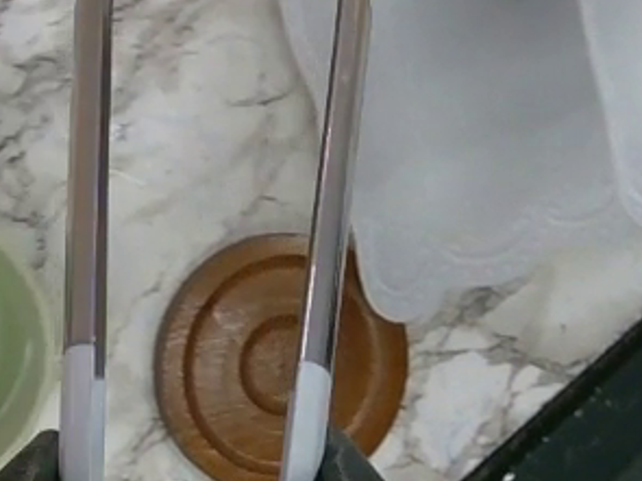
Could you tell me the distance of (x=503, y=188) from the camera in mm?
421

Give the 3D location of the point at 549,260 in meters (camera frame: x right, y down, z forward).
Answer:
(0.104, 0.010, 0.447)

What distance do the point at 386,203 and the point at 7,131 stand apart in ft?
0.505

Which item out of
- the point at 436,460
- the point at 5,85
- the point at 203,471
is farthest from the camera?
the point at 436,460

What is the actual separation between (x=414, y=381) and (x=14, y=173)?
0.192 metres

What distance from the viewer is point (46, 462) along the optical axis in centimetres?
12.2

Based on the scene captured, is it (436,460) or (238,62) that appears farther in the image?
(436,460)

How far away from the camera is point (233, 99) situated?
15.04 inches

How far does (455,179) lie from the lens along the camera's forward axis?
1.357 feet

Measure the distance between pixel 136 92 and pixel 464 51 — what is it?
0.144m

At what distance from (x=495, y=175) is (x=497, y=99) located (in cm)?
3.4

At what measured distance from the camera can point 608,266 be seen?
0.462 metres

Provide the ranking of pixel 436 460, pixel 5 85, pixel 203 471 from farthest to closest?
1. pixel 436 460
2. pixel 203 471
3. pixel 5 85

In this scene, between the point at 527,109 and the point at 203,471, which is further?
the point at 527,109

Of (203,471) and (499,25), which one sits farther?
(499,25)

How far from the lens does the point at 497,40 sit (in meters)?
0.426

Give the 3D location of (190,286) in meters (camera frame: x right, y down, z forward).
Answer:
(-0.052, 0.018, 0.366)

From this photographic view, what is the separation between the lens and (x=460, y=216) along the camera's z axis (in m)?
0.411

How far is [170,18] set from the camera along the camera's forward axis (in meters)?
0.371

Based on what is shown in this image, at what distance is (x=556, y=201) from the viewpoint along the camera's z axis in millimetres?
429

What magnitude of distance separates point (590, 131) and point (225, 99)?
169 mm

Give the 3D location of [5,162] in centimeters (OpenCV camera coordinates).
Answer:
(-11.7, -2.9, 34.4)

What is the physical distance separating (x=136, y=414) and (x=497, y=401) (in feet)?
0.557
